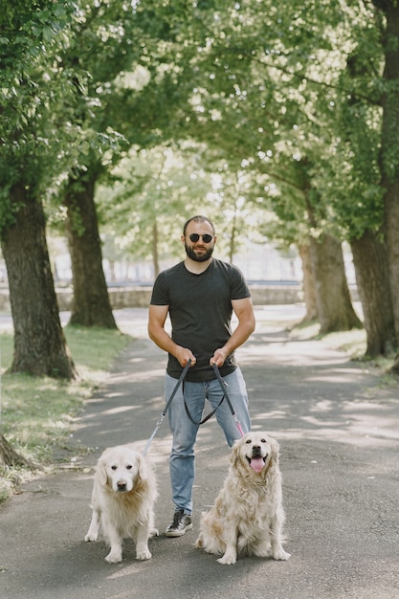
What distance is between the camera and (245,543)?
19.6 ft

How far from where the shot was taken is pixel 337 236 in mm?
20719

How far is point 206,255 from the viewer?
6590 mm

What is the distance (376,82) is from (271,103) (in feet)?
21.5

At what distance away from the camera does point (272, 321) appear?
129 ft

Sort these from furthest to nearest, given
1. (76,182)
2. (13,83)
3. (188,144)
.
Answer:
1. (188,144)
2. (76,182)
3. (13,83)

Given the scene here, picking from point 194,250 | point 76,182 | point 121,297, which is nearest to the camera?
point 194,250

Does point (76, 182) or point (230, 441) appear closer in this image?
point (230, 441)

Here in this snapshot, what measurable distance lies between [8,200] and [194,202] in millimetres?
30775

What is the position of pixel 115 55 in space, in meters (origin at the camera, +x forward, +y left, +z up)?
(21.97, 2.17, 6.27)

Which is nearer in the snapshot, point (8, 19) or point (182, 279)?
point (182, 279)

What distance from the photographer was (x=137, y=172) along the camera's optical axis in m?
42.9

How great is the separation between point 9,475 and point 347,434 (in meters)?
4.68

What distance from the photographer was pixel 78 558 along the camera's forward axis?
6270 mm

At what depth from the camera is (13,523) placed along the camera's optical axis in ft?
23.5

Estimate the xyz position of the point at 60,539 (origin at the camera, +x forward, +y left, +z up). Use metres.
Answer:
(6.76, 1.10, -1.90)

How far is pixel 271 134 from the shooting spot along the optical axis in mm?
25422

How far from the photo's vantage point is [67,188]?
84.8ft

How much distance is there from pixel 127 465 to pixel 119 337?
840 inches

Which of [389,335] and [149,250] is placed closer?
[389,335]

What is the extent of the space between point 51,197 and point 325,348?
1128 centimetres

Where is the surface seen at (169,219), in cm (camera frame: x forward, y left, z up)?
(4700, 163, 440)

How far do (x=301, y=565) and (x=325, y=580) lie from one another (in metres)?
0.36
